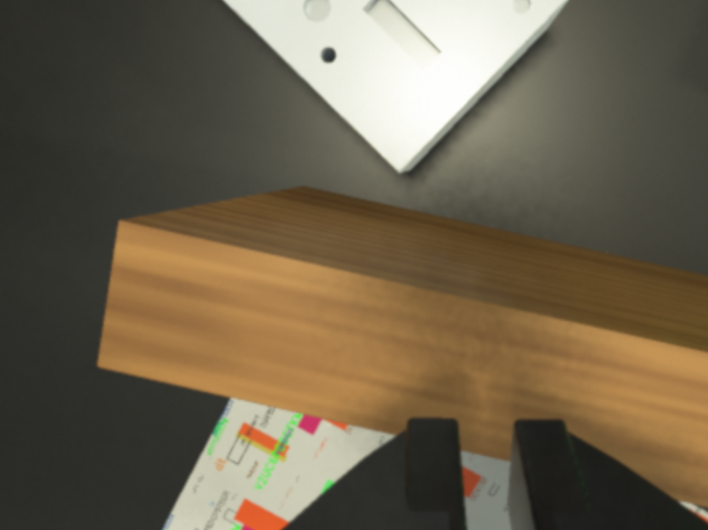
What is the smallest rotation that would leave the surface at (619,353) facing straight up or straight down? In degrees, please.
around 0 deg
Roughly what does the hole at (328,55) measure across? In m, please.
around 0.006 metres
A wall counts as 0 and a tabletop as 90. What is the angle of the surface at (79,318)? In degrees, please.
around 90 deg
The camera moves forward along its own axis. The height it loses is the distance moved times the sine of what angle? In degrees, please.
around 77 deg
